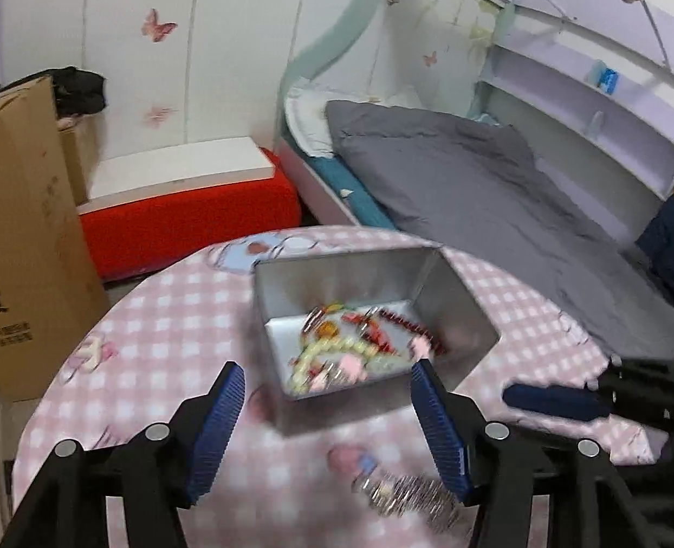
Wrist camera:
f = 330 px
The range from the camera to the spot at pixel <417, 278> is 0.270m.
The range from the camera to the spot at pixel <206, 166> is 1.026m.
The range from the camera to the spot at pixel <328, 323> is 0.251m.
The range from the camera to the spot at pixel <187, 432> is 0.073m.
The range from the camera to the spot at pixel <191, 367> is 0.208m.
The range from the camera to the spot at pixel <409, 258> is 0.249m.
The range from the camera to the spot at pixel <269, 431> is 0.189m.
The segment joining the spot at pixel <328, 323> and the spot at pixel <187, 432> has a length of 0.181m.
